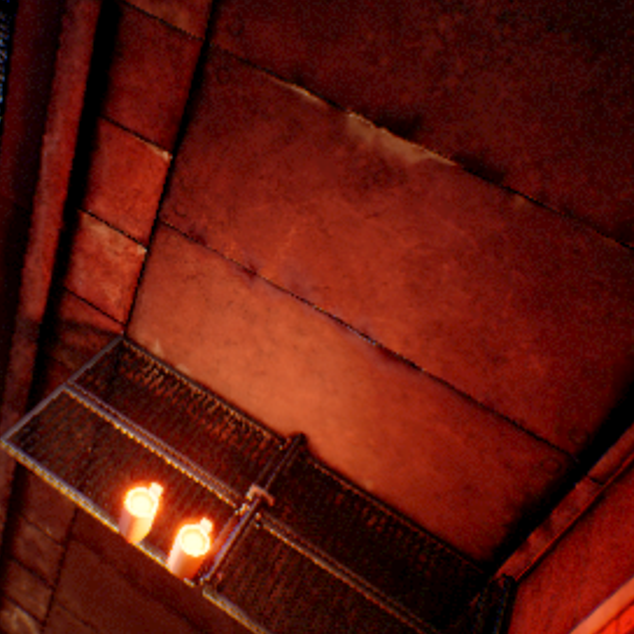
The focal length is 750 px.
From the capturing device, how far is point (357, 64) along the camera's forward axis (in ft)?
20.2

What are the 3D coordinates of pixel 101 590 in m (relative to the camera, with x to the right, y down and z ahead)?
(-3.44, 4.27, 11.79)

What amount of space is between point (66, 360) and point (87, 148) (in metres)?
3.08

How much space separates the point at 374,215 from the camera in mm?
6804

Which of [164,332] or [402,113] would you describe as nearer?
[402,113]

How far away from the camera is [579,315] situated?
6.59 m

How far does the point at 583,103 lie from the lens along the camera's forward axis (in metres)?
5.72

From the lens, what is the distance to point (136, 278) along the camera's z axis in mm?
8234

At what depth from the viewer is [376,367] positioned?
7.62 m

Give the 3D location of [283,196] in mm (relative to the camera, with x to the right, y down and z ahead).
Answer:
(-347, -1159, 7053)

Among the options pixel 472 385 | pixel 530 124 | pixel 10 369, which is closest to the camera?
pixel 530 124

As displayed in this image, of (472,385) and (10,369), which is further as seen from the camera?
(10,369)

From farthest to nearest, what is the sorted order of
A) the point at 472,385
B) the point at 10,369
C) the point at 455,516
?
1. the point at 10,369
2. the point at 455,516
3. the point at 472,385

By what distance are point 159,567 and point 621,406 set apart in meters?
6.85

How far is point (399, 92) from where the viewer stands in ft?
20.2

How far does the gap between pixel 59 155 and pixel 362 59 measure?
3.45 metres

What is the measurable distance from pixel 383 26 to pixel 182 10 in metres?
1.84

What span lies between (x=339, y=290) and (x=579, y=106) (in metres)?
2.69

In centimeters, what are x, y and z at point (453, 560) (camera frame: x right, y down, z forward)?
(137, 253, 849)

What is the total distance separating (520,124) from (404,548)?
16.1 feet

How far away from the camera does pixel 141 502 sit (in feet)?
22.3

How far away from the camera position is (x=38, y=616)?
42.7 ft

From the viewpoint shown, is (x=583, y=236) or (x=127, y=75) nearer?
(x=583, y=236)
